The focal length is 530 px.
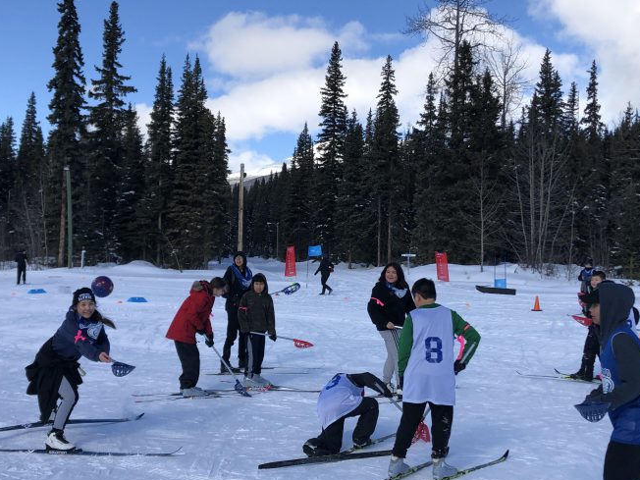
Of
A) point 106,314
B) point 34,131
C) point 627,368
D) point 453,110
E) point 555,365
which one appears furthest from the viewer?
point 34,131

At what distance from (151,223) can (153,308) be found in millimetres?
29256

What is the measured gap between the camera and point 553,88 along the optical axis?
2372 inches

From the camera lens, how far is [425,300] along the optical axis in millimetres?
4442

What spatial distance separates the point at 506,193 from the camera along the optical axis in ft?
120

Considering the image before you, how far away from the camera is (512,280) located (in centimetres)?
2617

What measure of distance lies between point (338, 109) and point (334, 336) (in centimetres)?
4223

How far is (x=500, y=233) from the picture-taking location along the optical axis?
35.2 meters

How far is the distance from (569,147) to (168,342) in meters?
40.2

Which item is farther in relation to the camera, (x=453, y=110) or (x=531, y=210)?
(x=453, y=110)

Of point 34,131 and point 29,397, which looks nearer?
point 29,397

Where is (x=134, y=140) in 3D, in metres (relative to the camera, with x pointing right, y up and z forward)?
(-16.33, 8.75, 46.40)

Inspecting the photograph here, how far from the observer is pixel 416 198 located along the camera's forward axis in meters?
39.9

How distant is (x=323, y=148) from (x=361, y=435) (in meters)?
48.2

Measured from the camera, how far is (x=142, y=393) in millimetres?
7481

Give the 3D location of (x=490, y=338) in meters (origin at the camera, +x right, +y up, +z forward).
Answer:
(4.03, -2.32, 12.68)

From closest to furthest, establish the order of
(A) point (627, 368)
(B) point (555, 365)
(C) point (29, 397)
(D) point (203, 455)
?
1. (A) point (627, 368)
2. (D) point (203, 455)
3. (C) point (29, 397)
4. (B) point (555, 365)

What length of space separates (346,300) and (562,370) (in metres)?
10.9

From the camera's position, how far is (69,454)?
4.91m

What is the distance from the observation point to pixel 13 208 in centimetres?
5001

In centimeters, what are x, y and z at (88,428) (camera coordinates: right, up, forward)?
(-254, -207, 580)

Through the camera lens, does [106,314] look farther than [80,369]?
Yes

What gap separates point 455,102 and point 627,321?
35711 millimetres
